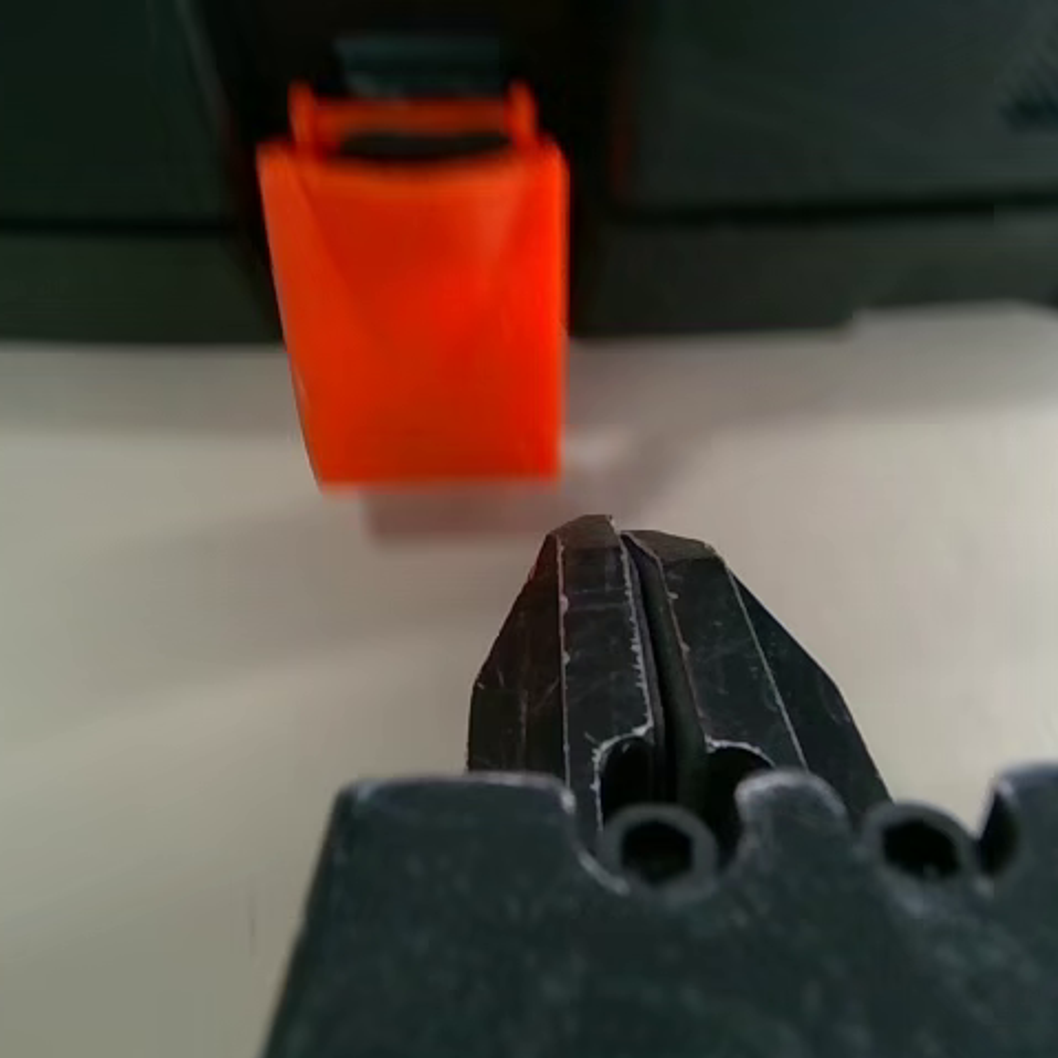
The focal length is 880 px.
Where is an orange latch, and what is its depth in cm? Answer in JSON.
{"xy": [420, 266], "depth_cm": 8.2}
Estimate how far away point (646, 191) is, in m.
0.09
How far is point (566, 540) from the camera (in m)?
0.09
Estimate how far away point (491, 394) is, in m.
0.09
